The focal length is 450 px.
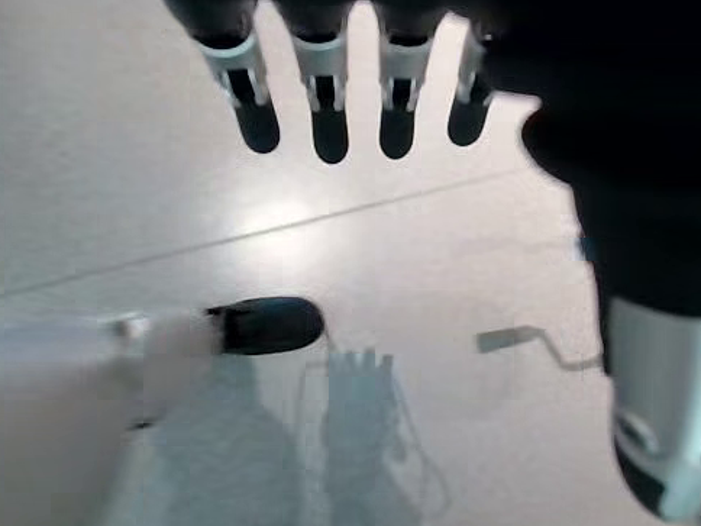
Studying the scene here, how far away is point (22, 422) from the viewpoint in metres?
0.204

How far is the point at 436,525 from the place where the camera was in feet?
1.680

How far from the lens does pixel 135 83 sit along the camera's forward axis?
64.1cm

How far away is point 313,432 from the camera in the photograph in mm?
537

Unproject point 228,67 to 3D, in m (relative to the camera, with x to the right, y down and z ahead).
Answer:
(-0.032, -0.051, 0.129)

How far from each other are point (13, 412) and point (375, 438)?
406 mm

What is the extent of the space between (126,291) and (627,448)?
56.6cm

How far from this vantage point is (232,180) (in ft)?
2.011

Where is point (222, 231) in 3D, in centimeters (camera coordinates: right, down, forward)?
(-16.2, -3.9, 59.6)

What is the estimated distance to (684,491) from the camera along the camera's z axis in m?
0.144

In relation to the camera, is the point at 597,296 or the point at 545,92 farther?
the point at 597,296

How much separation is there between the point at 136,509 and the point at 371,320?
35.2 cm

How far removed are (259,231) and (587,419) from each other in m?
0.484

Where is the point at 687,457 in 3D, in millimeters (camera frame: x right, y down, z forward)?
(110, 63, 135)

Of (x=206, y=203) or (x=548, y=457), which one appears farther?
(x=206, y=203)

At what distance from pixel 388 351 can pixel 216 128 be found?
36.9 centimetres

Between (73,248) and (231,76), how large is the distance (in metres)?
0.547

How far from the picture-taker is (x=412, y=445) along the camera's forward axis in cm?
53.2

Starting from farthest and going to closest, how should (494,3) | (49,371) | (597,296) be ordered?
(49,371) → (597,296) → (494,3)

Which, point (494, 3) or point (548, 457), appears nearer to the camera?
point (494, 3)

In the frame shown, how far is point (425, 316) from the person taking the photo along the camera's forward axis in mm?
571

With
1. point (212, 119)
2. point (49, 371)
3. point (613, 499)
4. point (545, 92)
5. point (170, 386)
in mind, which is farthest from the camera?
point (212, 119)

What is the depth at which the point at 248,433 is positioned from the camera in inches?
21.17
